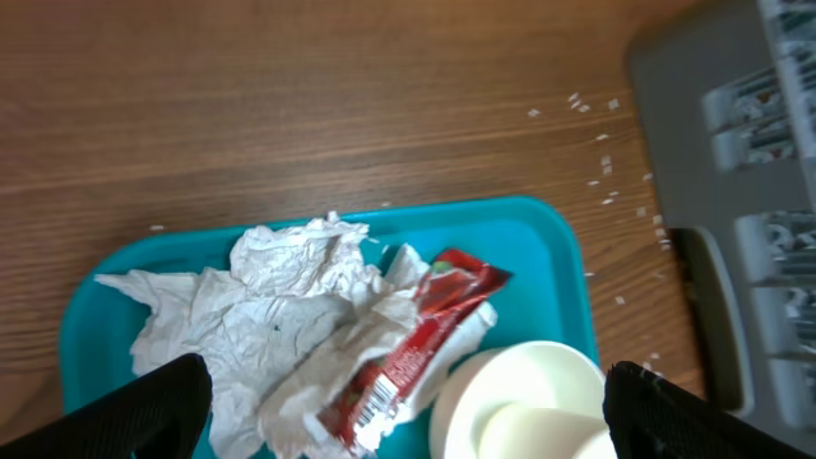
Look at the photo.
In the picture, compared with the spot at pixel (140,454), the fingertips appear higher.
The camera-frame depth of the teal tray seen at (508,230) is 291 millimetres.
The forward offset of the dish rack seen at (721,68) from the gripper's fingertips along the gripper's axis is 240 millimetres.
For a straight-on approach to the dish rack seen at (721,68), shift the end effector 220 millimetres right and 48 millimetres up.
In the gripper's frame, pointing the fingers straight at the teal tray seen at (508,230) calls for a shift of 69 millimetres right and 55 millimetres down.
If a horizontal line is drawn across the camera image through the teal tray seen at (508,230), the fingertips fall below it.
